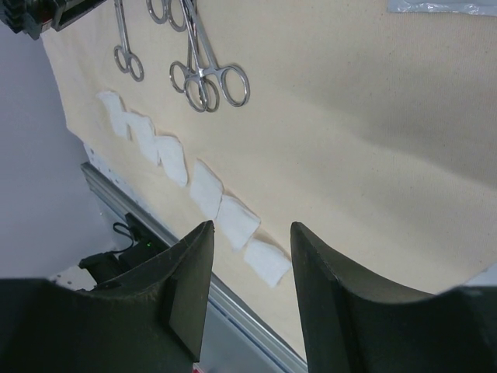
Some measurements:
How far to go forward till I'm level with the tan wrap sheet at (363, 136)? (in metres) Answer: About 0.059 m
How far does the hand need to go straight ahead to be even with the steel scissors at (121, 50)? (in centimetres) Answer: About 24.3 cm
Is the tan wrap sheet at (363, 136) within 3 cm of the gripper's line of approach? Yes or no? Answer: No
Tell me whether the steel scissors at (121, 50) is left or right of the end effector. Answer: Left
